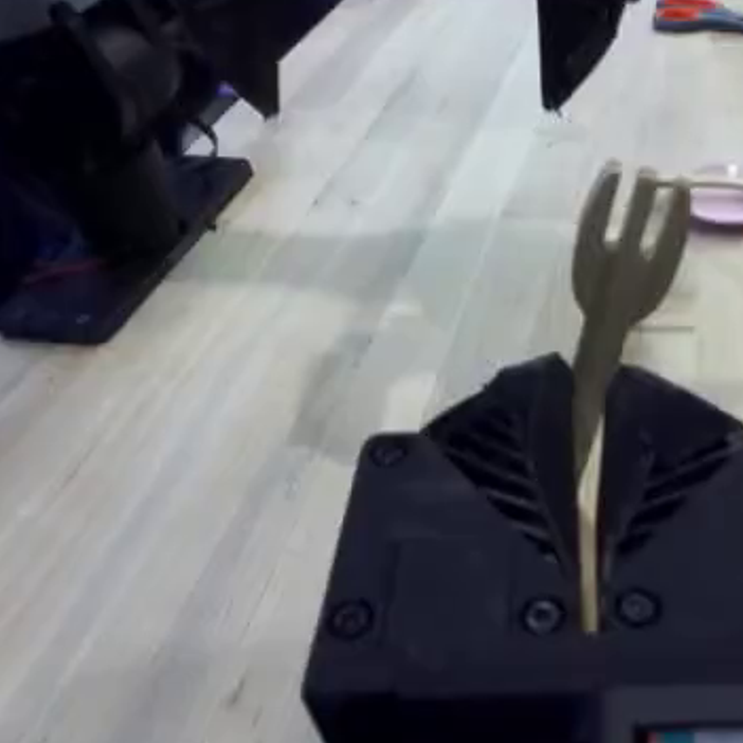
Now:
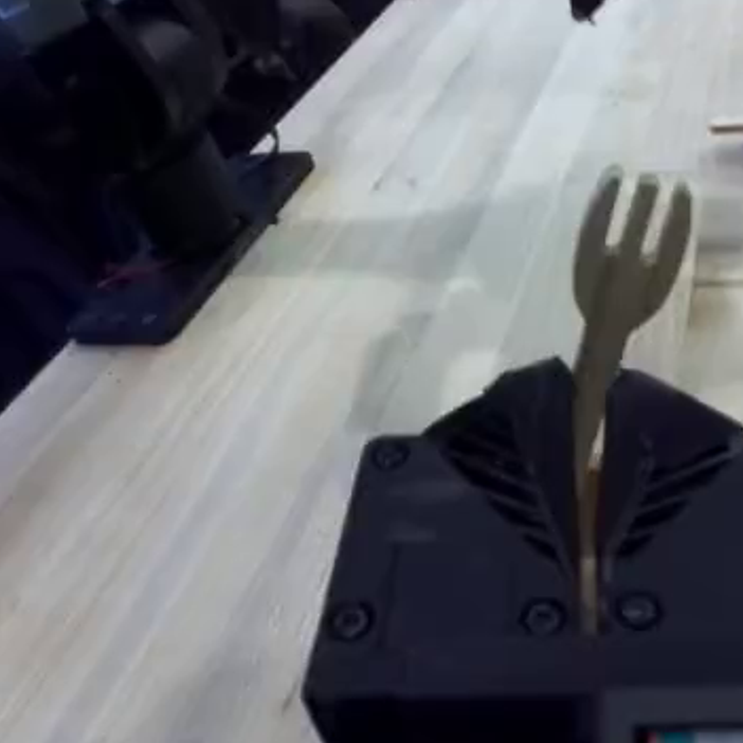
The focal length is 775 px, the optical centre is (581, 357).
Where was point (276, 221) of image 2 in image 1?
[213, 228]
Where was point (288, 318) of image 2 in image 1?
[228, 328]
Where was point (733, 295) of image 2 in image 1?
[650, 339]
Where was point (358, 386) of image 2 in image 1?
[300, 401]
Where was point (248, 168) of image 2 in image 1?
[185, 170]
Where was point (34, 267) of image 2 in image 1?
out of view
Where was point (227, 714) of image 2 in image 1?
[175, 708]
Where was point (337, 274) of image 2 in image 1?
[278, 287]
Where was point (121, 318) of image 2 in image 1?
[54, 316]
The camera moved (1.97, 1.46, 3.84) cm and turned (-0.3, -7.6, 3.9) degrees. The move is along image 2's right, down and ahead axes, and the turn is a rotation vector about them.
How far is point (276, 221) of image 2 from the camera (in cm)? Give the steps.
In image 1: (213, 228)
Lens distortion: small
With the camera's turn undone = (213, 228) rotated by (0.3, 7.6, -3.9) degrees = (324, 251)
Shift in x = 324 − 276 = 48 px
Pixels from centre = 324 − 581 = -257 px
Depth = (focal length × move right − pixels from centre × move ahead) / shift = (775 × 1.97 − (-257) × 3.84) / 48 = (1526.75 − (-986.88)) / 48 = 2513.63 / 48 = 52.4 cm
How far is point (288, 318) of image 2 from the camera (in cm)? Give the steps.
In image 1: (228, 328)
Lens distortion: small
With the camera's turn undone = (228, 328) rotated by (0.3, 7.6, -3.9) degrees = (344, 345)
Shift in x = 344 − 288 = 56 px
Pixels from centre = 344 − 581 = -237 px
Depth = (focal length × move right − pixels from centre × move ahead) / shift = (775 × 1.97 − (-237) × 3.84) / 56 = (1526.75 − (-910.08)) / 56 = 2436.83 / 56 = 43.5 cm
